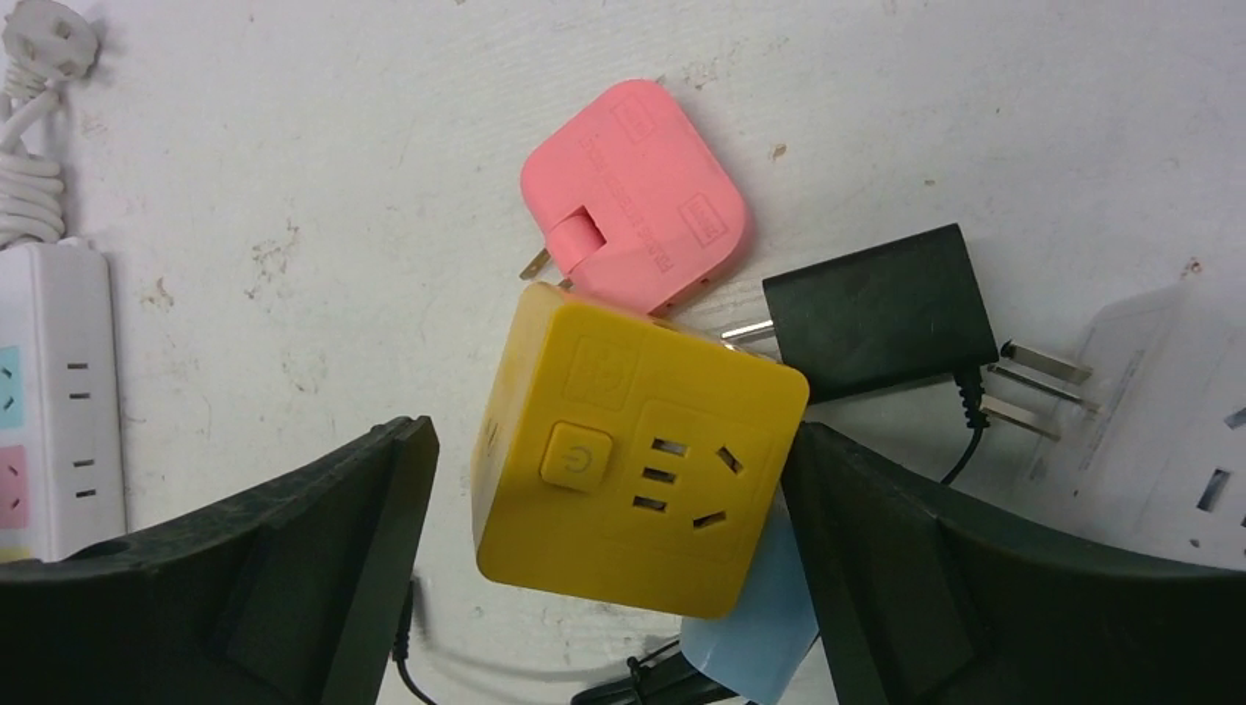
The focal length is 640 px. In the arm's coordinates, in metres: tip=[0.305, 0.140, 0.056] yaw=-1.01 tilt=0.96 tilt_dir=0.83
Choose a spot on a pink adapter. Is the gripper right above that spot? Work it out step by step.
Pink adapter: pixel (634, 199)
Where the gripper would land: (605, 429)
Gap right in the picture ~ -0.006 m, after correcting for the viewing angle (in raw pixels, the point is right of the landing spot)
Gap up in the picture ~ 0.064 m
Picture right, in the arm's axes = (cos(yaw), sin(yaw)) = (cos(-1.01), sin(-1.01)) = (0.532, -0.847)
Picture up, in the arm's axes = (-sin(yaw), cos(yaw)) = (0.847, 0.532)
Move = gap right * picture right + gap up * picture up = -0.006 * (0.532, -0.847) + 0.064 * (0.847, 0.532) = (0.051, 0.039) m
Goal = tip + move = (0.305, 0.140) + (0.051, 0.039) = (0.356, 0.179) m
Length of the move = sqrt(0.051**2 + 0.039**2) = 0.064 m
Lined up (within 0.02 m)? 0.064 >= 0.02, so no
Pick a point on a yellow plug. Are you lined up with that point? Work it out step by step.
Yellow plug: pixel (642, 419)
Where the gripper would land: (605, 429)
Gap right in the picture ~ 0.017 m
Gap up in the picture ~ 0.004 m
Picture right, in the arm's axes = (cos(yaw), sin(yaw)) = (cos(-1.01), sin(-1.01)) = (0.532, -0.847)
Picture up, in the arm's axes = (-sin(yaw), cos(yaw)) = (0.847, 0.532)
Move = gap right * picture right + gap up * picture up = 0.017 * (0.532, -0.847) + 0.004 * (0.847, 0.532) = (0.012, -0.012) m
Goal = tip + move = (0.305, 0.140) + (0.012, -0.012) = (0.317, 0.128) m
Length of the move = sqrt(0.012**2 + (-0.012)**2) = 0.017 m
Lined up (within 0.02 m)? 0.017 < 0.02, so yes
